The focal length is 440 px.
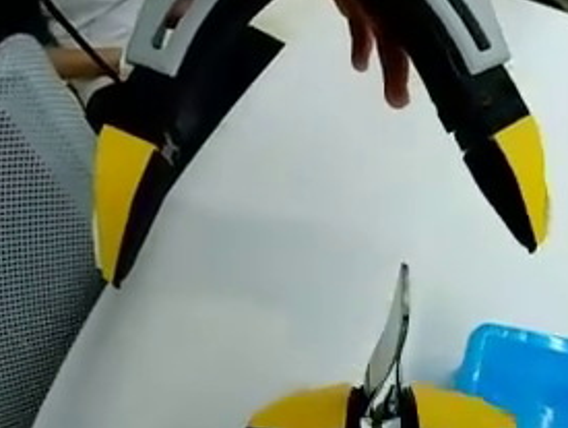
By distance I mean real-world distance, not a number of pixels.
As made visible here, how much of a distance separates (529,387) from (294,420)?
0.19 m

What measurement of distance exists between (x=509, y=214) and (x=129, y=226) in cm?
13.3

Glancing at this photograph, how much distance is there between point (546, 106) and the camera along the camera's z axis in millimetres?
362

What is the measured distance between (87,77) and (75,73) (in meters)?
0.03

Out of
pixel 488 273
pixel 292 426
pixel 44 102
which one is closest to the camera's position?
pixel 292 426

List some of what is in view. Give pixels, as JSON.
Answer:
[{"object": "tweezers", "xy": [389, 344]}]

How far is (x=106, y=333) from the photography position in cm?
25.9

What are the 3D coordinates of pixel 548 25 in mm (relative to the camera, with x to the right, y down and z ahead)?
(339, -252, 461)

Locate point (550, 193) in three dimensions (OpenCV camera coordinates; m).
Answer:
(0.210, -0.015, 0.300)

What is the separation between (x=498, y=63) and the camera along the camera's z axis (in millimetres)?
139

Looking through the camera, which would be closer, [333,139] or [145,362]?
[145,362]

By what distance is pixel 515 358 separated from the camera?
0.646ft

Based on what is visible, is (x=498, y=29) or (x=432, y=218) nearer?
(x=498, y=29)

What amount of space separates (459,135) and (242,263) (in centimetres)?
17.3

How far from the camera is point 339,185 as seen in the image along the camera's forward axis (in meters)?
0.32

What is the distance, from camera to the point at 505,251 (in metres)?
0.27

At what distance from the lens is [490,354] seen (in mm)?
200

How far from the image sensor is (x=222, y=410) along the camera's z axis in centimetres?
22.9
